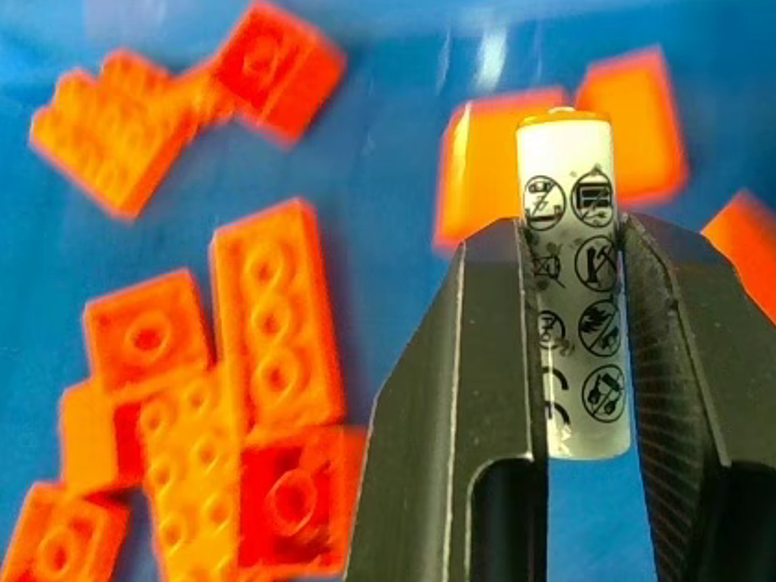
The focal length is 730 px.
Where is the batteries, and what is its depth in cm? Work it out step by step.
Position in the image: (571, 298)
Endpoints: (559, 109), (586, 461)
Span in pixels = √((586 - 559)² + (461 - 109)²) = 353 px
True span ≈ 4.7 cm
Distance from the camera = focal length × true span / span in pixels = 730 × 4.7 / 353 = 9.7 cm
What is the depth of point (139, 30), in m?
0.233
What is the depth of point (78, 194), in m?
0.235
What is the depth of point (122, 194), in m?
0.219
